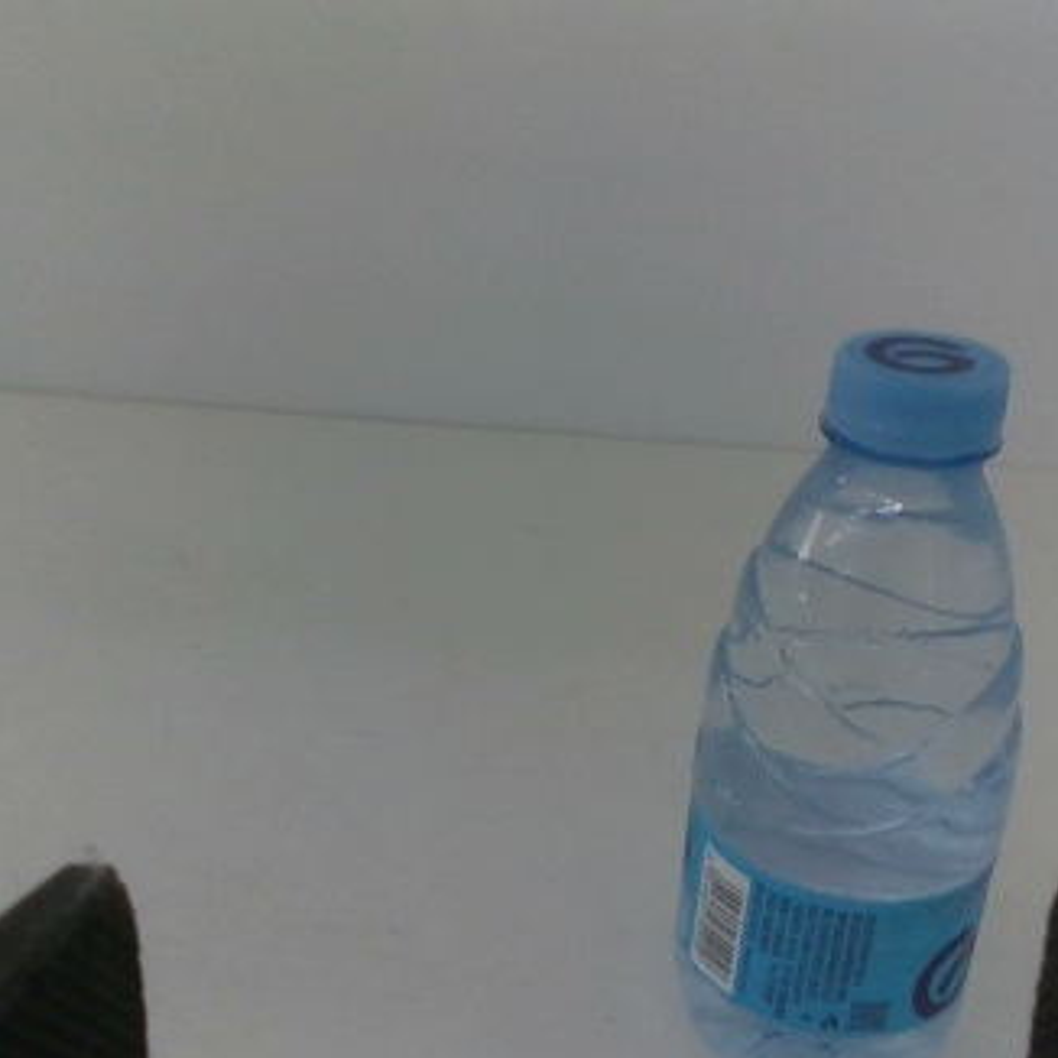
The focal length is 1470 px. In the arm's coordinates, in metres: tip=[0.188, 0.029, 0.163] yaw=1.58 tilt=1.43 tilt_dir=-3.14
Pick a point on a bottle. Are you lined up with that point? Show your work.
Bottle: pixel (855, 751)
Spot straight below the gripper: below the picture
Offset right in the picture ≈ 0.059 m
Offset up in the picture ≈ 0.132 m
Picture right, in the arm's axes = (cos(yaw), sin(yaw)) = (cos(1.58), sin(1.58)) = (-0.009, 1.000)
Picture up, in the arm's axes = (-sin(yaw), cos(yaw)) = (-1.000, -0.009)
Move = offset right × picture right + offset up × picture up = 0.059 × (-0.009, 1.000) + 0.132 × (-1.000, -0.009) = (-0.133, 0.058) m
New position = tip + move = (0.188, 0.029) + (-0.133, 0.058) = (0.055, 0.087) m
Distance to move = √((-0.133)² + 0.058²) = 0.145 m
Lined up (within 0.02 m)? 0.145 ≥ 0.02, so no
